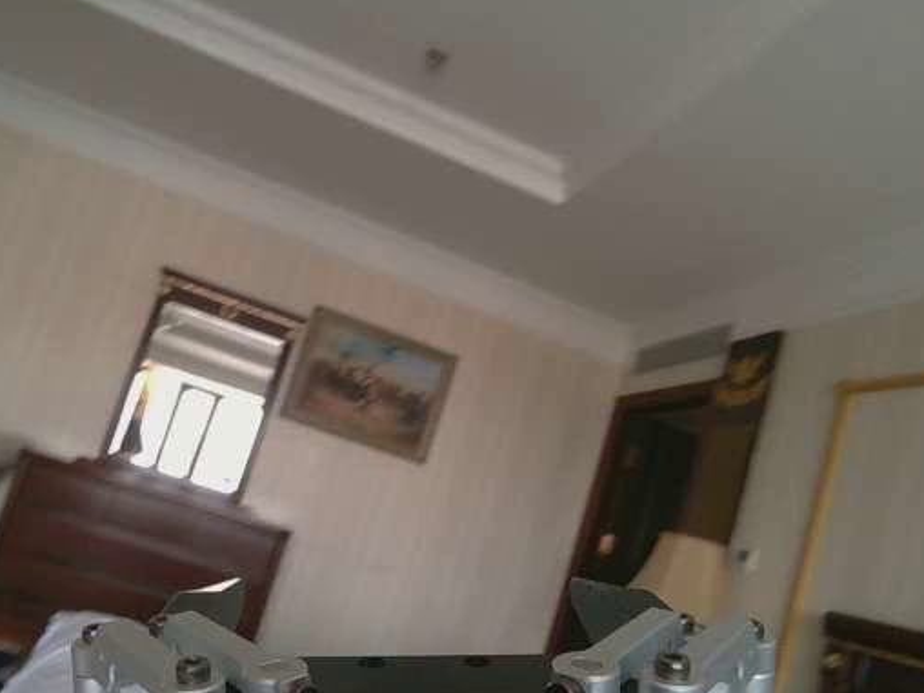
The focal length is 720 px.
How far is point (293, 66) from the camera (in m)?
2.653
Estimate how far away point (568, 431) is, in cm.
390.5
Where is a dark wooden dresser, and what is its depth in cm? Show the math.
Pixel: (99, 537)
Edges: (0, 522), (269, 594)
Apparent size = √((269 - 0)² + (594 - 522)²) = 278 px
True size ≈ 111.5 cm
Distance from the camera = focal length × true size / apparent size = 720 × 111.5 / 278 = 288.8 cm
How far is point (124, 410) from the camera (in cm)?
334.1
